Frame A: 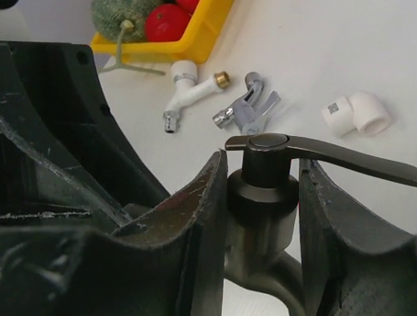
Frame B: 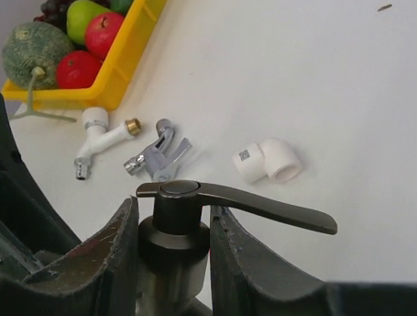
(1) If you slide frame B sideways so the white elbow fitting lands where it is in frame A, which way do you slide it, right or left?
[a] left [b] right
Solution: b
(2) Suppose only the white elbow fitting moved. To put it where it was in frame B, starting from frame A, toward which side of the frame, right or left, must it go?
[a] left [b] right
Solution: a
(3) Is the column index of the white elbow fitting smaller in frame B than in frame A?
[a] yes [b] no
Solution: a
